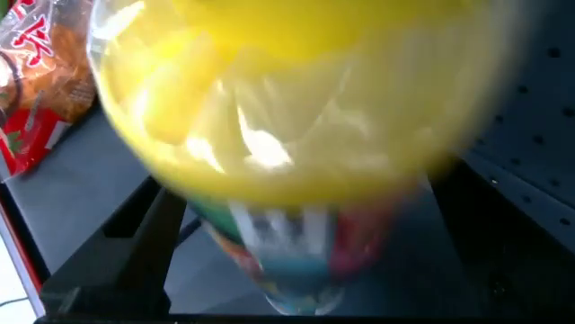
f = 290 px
- How far is it from the point at (532,44) over to the point at (38,178)? In millimetres, please. Tell me briefly.
- Estimated: 400 millimetres.
- distance camera the point at (38,178)
In millimetres, please. Tell me briefly.
- I'd estimate 284 millimetres.
- Let me know the depth of the point at (48,223). In millimetres, please. Tell me briefly.
- The point at (48,223) sits about 256 millimetres away.
- Give the 3D distance separating the point at (48,223) and the point at (405,291). In millimetres, please. Tell me briefly.
- Around 297 millimetres.
